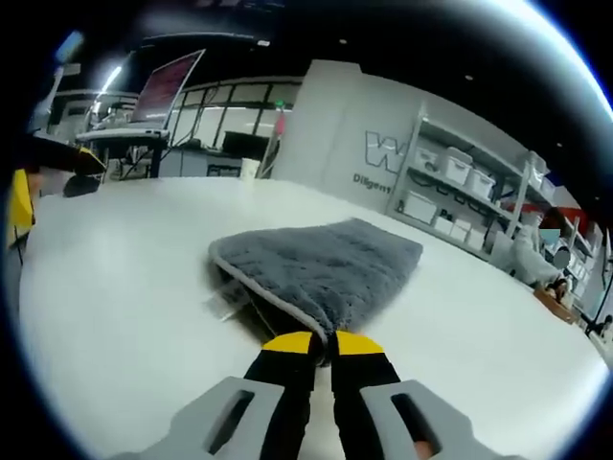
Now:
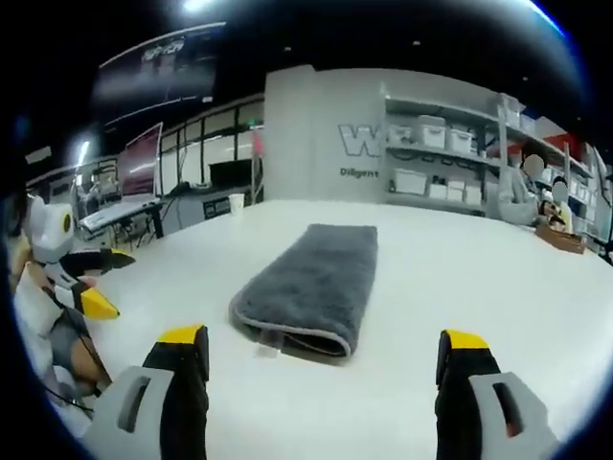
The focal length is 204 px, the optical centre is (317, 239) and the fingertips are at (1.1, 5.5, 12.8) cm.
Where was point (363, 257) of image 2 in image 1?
[394, 264]
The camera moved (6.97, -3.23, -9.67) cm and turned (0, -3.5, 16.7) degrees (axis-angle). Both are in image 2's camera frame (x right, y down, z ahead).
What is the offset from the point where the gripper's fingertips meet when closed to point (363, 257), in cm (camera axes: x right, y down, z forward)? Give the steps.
In image 1: (394, 264)
Lens distortion: too large to triangulate
Depth ~ 35.8 cm
Right of the camera = (x - centre x) * depth / focal length = (363 - 317) * 35.8 / 204 = 8.1 cm
Down from the camera = (y - centre y) * depth / focal length = (257 - 239) * 35.8 / 204 = 3.2 cm
From the fingertips = (right, down, depth) - fingertips = (8.1, 3.2, 35.8) - (1.1, 5.5, 12.8) = (7.0, -2.3, 23.0) cm
Is that point where the fingertips would close? no
